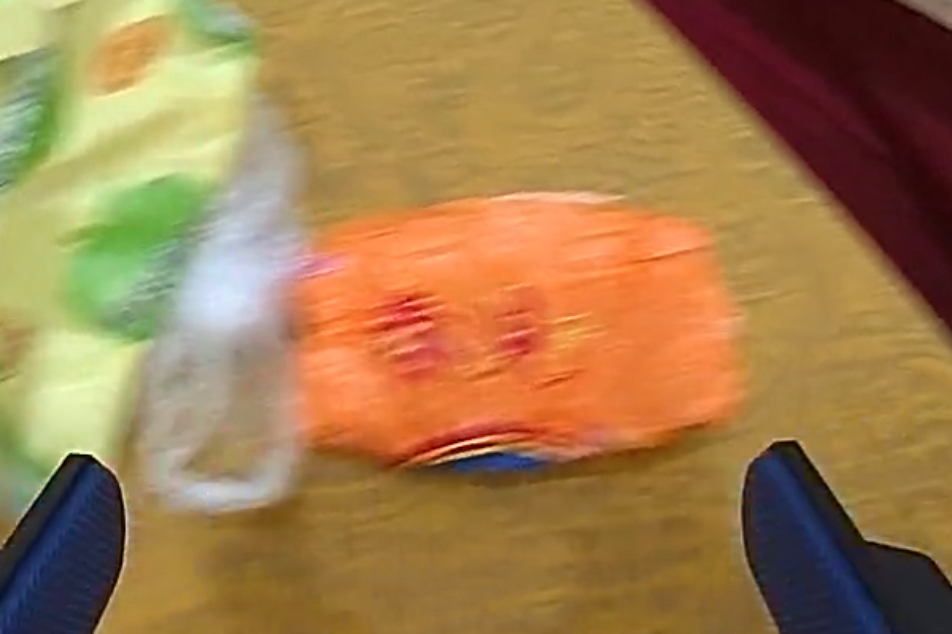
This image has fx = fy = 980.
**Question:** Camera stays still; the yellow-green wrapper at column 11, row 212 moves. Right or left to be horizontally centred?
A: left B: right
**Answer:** B

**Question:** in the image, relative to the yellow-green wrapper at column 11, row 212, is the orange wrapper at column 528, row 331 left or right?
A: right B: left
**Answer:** A

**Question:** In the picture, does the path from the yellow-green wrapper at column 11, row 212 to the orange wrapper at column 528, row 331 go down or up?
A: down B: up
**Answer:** A

